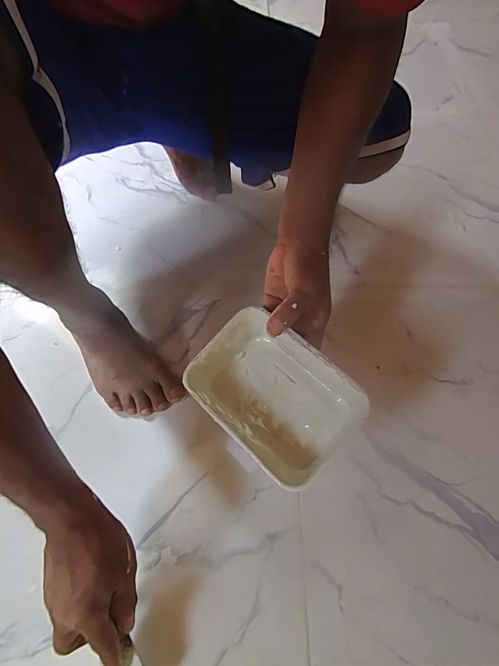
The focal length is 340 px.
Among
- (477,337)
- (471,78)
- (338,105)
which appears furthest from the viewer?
(471,78)

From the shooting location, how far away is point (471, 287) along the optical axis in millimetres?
580

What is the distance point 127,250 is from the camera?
0.644m

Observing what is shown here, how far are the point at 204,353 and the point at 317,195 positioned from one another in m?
0.206

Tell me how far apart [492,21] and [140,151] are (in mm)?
1050

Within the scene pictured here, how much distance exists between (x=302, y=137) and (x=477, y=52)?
905 millimetres

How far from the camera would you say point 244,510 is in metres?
0.428

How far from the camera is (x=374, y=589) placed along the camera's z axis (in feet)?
1.255

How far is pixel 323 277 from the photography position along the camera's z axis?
0.371m

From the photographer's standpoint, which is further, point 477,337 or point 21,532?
point 477,337

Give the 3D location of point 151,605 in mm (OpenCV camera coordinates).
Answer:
(-112, 314, 379)

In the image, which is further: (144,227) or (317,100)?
(144,227)

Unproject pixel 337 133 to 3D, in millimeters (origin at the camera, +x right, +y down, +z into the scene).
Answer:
(90, -204, 354)

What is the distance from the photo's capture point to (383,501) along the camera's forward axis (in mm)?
426

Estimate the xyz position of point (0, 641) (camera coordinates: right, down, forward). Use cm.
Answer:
(-27.3, 34.1, 36.6)

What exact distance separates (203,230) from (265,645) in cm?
63.4

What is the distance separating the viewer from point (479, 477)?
0.439m

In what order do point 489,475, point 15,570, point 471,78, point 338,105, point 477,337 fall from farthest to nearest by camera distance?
1. point 471,78
2. point 477,337
3. point 489,475
4. point 15,570
5. point 338,105

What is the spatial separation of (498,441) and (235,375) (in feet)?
1.270

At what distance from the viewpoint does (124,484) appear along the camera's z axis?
1.451ft

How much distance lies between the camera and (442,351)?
20.71 inches

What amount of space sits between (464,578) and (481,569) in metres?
0.025
